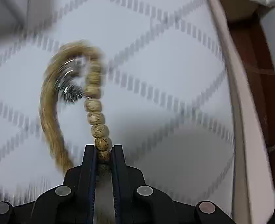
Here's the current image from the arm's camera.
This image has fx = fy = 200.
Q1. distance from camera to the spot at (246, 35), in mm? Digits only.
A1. 640

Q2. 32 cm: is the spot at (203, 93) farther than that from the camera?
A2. No.

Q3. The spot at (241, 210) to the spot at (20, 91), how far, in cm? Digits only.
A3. 20.3

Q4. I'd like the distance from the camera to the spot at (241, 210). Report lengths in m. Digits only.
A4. 0.147

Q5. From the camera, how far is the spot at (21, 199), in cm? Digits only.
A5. 11.5

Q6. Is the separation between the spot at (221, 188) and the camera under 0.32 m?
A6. Yes.

